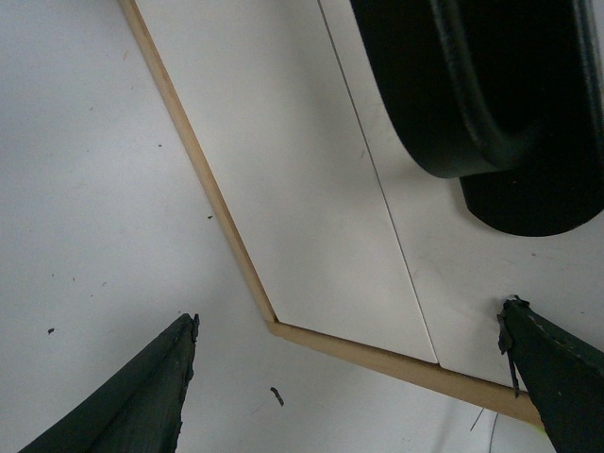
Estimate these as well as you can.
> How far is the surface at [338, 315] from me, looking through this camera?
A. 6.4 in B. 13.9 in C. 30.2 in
A. 6.4 in
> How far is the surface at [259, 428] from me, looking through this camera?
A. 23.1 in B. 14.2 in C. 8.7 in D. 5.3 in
C. 8.7 in
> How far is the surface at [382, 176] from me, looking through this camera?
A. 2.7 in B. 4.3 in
B. 4.3 in
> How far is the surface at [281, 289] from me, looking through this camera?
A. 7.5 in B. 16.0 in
A. 7.5 in
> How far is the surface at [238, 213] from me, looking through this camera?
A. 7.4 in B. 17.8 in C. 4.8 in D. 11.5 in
A. 7.4 in
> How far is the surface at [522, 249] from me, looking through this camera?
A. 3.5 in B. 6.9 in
A. 3.5 in
